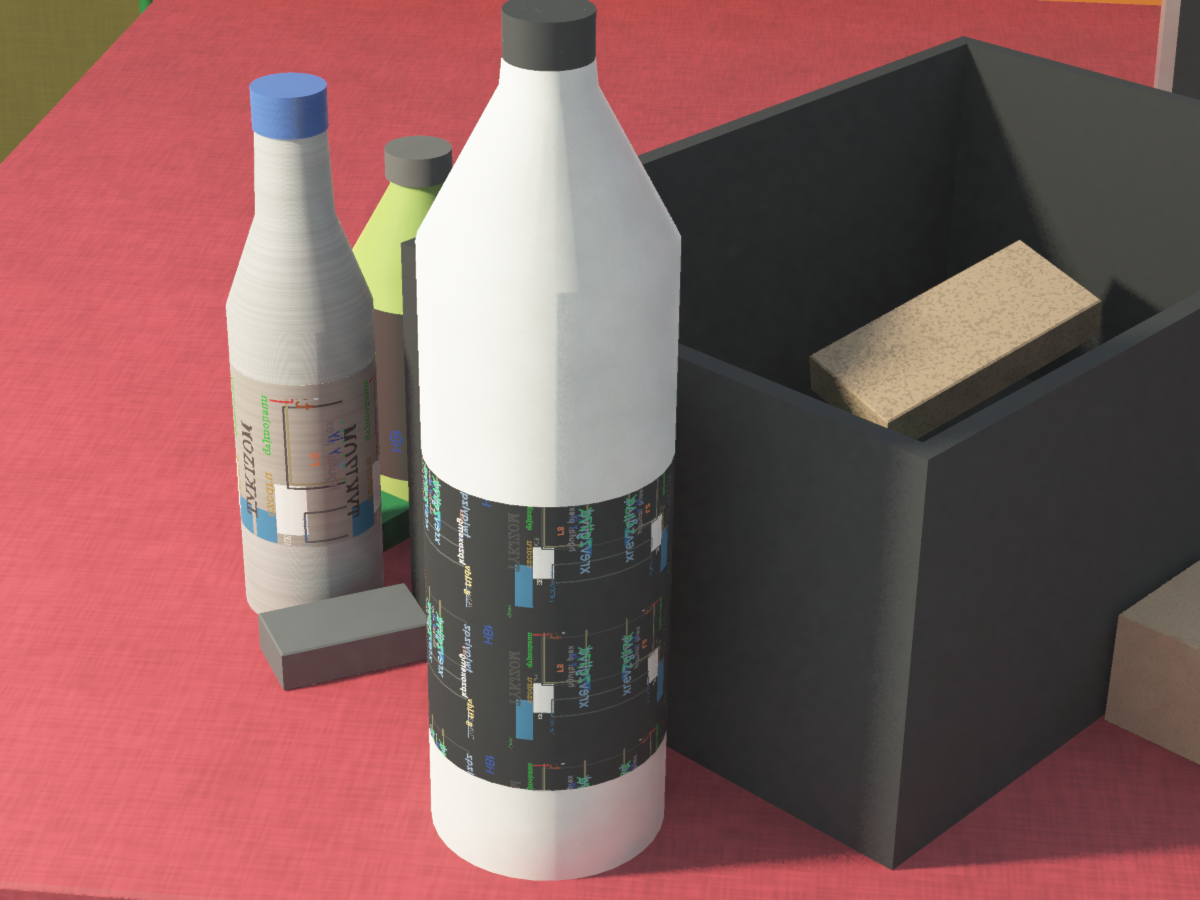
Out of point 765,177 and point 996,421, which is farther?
point 765,177

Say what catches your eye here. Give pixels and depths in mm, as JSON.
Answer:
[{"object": "bottle", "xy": [548, 468], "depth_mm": 761}, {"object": "box", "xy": [957, 343], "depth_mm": 1063}]

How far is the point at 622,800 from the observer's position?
2.740 feet

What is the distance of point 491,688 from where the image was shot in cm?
80.6

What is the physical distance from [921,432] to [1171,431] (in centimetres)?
17.4

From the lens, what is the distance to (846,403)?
1059 mm

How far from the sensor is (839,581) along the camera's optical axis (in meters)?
0.816

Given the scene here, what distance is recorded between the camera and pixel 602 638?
797 mm

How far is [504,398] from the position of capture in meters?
0.751

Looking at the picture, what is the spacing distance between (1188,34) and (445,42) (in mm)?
552

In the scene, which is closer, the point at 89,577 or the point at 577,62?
the point at 577,62

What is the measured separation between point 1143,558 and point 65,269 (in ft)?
2.212

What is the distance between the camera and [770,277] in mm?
1103

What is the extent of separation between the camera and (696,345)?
3.536 feet

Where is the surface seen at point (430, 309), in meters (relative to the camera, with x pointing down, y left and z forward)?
(-0.046, 0.055, 0.758)

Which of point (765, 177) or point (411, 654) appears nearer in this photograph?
point (411, 654)

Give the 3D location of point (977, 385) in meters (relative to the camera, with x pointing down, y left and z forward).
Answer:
(-0.029, -0.172, 1.056)

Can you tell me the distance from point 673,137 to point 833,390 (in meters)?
0.495
